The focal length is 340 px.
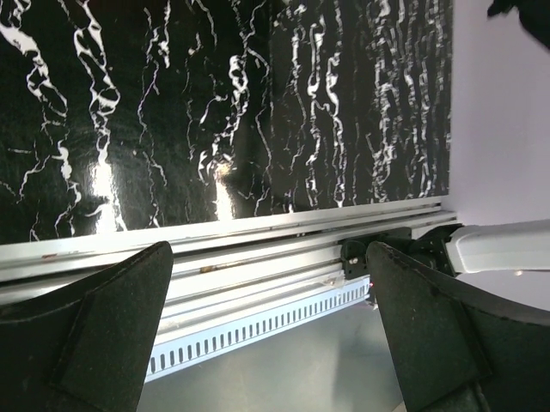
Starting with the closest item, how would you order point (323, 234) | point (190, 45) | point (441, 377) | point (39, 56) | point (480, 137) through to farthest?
1. point (441, 377)
2. point (39, 56)
3. point (190, 45)
4. point (323, 234)
5. point (480, 137)

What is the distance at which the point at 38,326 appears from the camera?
0.211 ft

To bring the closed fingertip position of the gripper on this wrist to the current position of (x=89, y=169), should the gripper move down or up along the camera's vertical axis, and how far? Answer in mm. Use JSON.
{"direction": "up", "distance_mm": 58}

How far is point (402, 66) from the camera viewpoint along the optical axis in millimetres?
628

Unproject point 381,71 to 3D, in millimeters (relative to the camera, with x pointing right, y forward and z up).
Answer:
(185, 589, 243)

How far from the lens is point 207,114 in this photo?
39.3 centimetres

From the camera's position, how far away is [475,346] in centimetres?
7.3

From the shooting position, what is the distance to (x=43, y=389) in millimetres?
67

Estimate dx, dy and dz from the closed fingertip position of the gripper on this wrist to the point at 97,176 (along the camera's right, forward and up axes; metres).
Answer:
(-0.174, 0.178, 0.052)

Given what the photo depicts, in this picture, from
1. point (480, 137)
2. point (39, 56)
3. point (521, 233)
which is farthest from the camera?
point (480, 137)

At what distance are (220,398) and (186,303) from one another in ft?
0.468

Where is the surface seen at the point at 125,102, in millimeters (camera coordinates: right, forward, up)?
(-153, 338, 108)

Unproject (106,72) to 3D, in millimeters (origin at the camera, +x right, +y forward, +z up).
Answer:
(-167, 325, 134)

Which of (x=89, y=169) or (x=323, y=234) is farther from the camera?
(x=323, y=234)

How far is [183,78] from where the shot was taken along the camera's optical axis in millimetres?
373

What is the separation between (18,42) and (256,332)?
1.329 feet

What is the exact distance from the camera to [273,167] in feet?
1.505

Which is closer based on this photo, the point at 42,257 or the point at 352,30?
the point at 42,257

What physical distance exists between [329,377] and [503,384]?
0.549 meters

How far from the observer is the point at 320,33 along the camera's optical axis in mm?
494

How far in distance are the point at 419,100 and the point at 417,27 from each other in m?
0.141

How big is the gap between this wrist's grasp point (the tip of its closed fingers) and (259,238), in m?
0.311

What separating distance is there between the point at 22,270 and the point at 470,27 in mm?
908

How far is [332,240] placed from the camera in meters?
0.539

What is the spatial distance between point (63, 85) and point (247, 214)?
0.239 metres

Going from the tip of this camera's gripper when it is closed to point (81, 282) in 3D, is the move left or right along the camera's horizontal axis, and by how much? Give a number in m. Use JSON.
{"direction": "left", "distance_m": 0.055}

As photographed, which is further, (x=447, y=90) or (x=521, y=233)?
(x=447, y=90)
